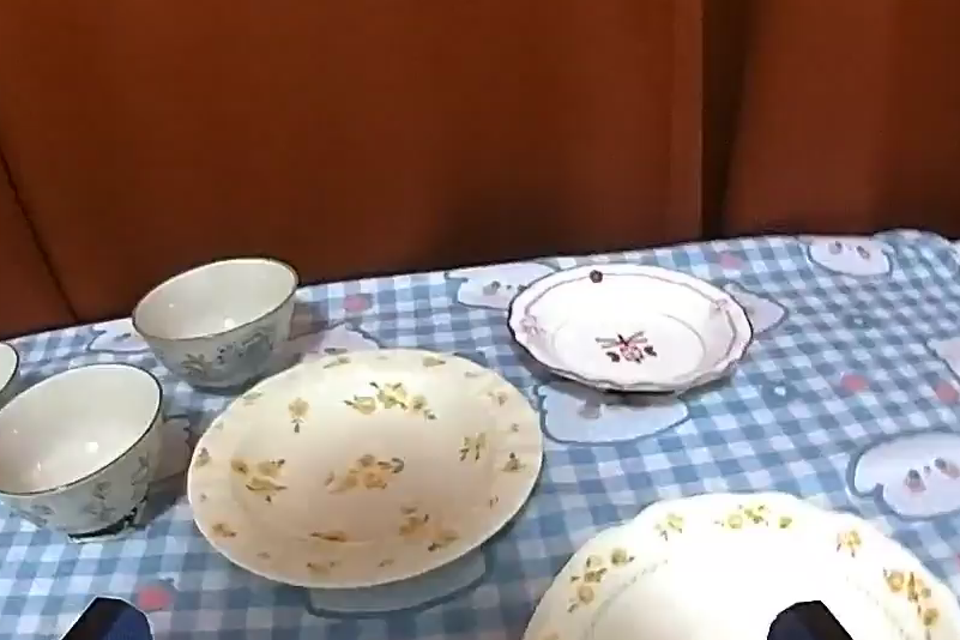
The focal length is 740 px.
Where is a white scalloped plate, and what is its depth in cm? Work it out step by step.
Pixel: (617, 324)
Endpoints: (509, 324), (752, 332)
Size in pixels = sqrt((752 - 509)^2 + (332 - 324)^2) = 243 px
Physical size: about 17.5 cm
Depth = focal length * physical size / size in pixels = 740 * 17.5 / 243 = 53.3 cm
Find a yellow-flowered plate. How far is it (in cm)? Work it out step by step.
Pixel: (357, 470)
Endpoints: (189, 486), (541, 452)
Size in pixels = sqrt((541 - 189)^2 + (486 - 452)^2) = 354 px
Physical size: about 20.0 cm
Depth = focal length * physical size / size in pixels = 740 * 20.0 / 354 = 41.8 cm
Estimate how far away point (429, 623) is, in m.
0.356
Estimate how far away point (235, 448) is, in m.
0.432
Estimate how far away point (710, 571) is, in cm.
34.6
